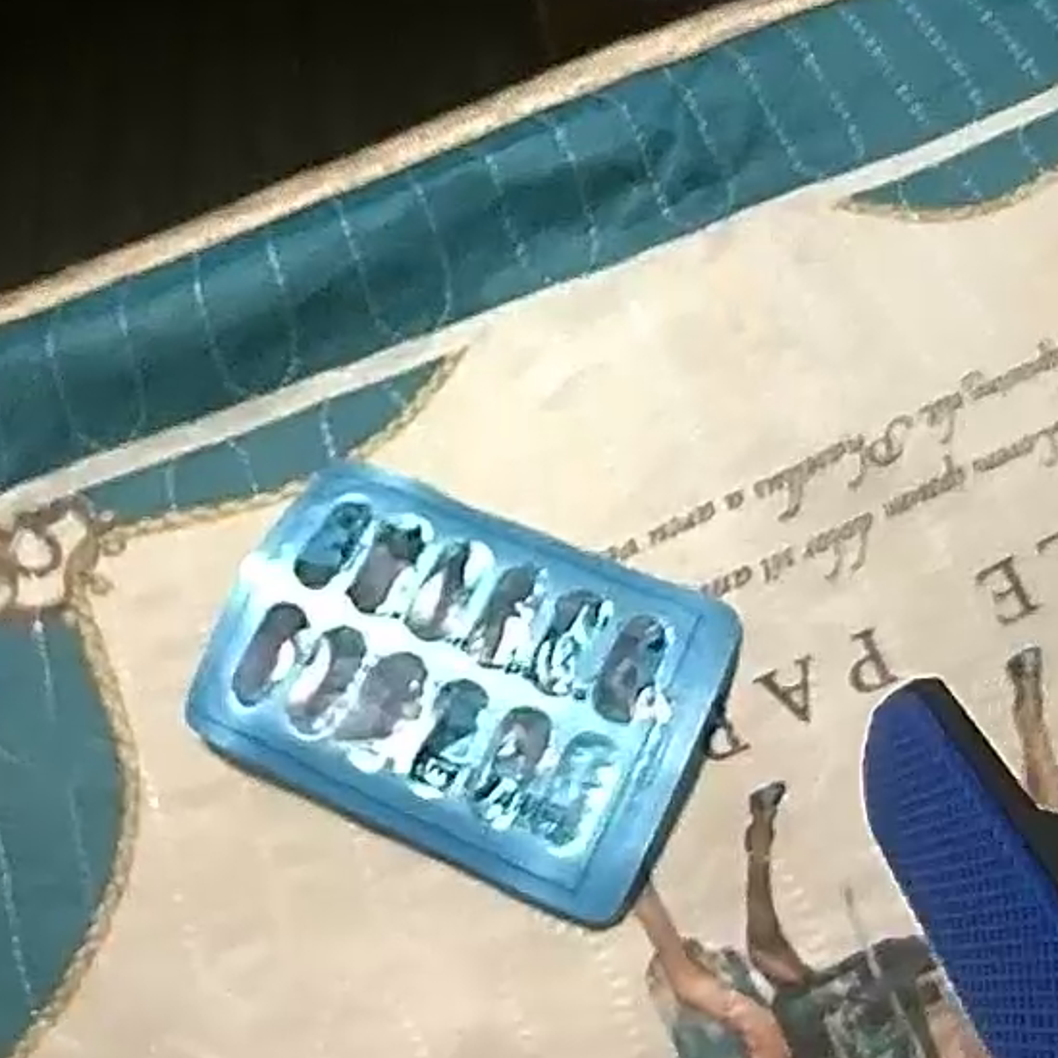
Q: I'm curious how wide the blue blister pack is. I need it in meters. Just the number.
A: 0.067
Q: Depth to the blue blister pack, please. I need it in meters. Just the number.
A: 0.222
